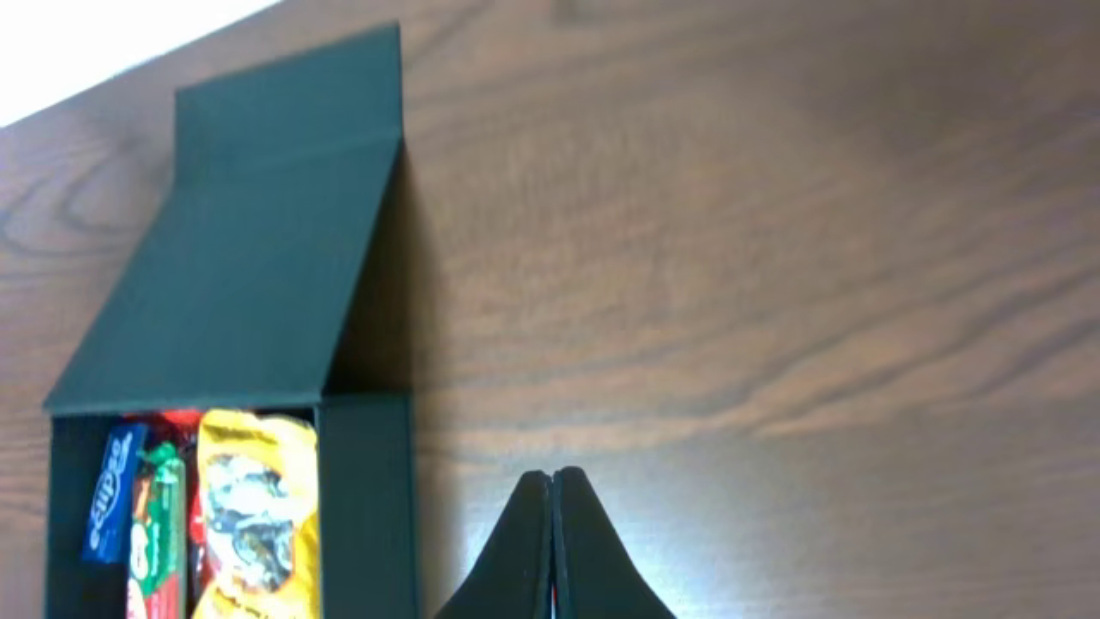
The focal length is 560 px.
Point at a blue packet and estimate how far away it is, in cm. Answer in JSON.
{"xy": [109, 518], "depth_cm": 32.3}
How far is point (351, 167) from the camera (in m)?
0.355
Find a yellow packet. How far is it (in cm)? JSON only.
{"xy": [258, 453], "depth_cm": 29.2}
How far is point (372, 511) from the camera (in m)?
0.295
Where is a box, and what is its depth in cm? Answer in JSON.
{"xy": [219, 327], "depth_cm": 31.3}
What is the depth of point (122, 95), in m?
0.450
